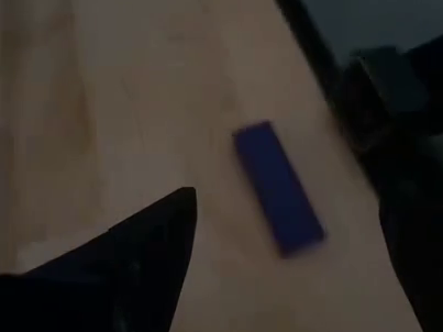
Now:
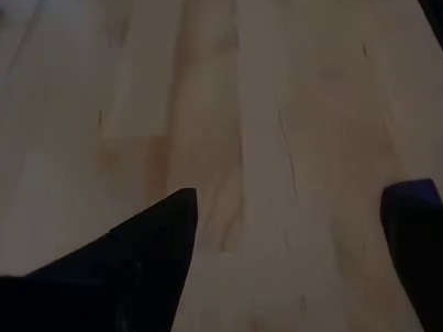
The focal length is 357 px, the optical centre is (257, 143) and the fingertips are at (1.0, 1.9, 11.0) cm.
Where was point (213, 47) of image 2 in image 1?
[46, 25]
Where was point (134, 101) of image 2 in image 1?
out of view
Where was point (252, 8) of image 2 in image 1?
out of view
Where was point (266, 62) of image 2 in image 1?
[106, 33]
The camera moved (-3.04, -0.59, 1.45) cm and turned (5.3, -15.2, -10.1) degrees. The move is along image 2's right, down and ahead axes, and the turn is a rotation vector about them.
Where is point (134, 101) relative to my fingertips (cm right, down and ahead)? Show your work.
Match in image 1: out of view, so can't triangulate
Depth by eye ~ 25.4 cm
Right of the camera = (x - centre x) * depth / focal length = (134 - 257) * 25.4 / 357 = -8.8 cm
Down from the camera = (y - centre y) * depth / focal length = (101 - 143) * 25.4 / 357 = -3.0 cm
Offset = (right, down, depth) - fingertips = (-8.8, -3.0, 25.4) - (1.0, 1.9, 11.0) = (-9.8, -4.9, 14.4) cm
Would the fingertips close on that exact spot? no
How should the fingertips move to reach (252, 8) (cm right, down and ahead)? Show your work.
Match in image 1: out of view, so can't triangulate
Depth by eye ~ 30.3 cm
Right of the camera = (x - centre x) * depth / focal length = (252 - 257) * 30.3 / 357 = -0.4 cm
Down from the camera = (y - centre y) * depth / focal length = (8 - 143) * 30.3 / 357 = -11.5 cm
Offset = (right, down, depth) - fingertips = (-0.4, -11.5, 30.3) - (1.0, 1.9, 11.0) = (-1.4, -13.4, 19.3) cm
Would the fingertips close on that exact spot? no
